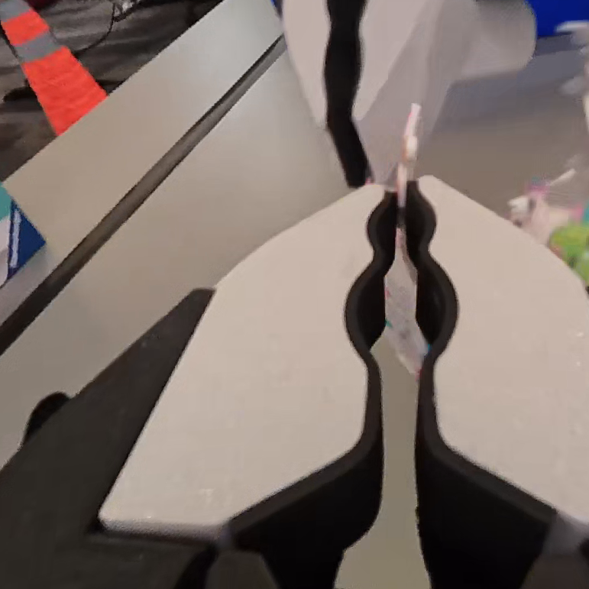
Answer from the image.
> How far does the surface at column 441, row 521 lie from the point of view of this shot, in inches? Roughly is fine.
approximately 3 inches
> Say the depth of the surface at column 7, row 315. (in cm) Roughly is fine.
approximately 41 centimetres
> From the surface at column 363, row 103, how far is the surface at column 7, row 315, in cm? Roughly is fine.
approximately 32 centimetres
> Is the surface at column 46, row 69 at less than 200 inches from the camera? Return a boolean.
true
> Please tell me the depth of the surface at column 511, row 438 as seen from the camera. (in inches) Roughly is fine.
approximately 3 inches
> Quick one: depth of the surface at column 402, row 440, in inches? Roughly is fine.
approximately 9 inches
